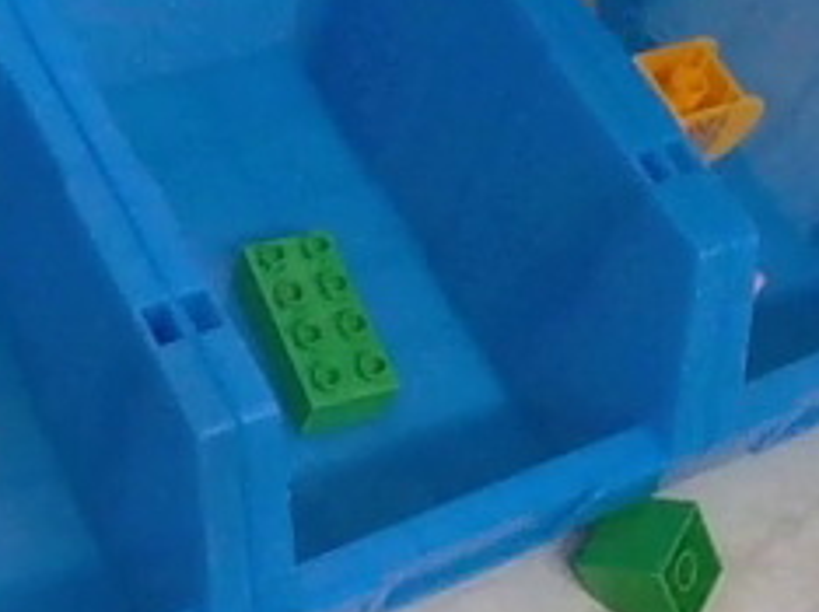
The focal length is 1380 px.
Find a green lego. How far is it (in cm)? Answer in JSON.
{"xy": [320, 326], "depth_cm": 44.5}
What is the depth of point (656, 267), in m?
0.385
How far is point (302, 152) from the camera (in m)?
0.505
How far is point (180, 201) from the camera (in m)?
0.485
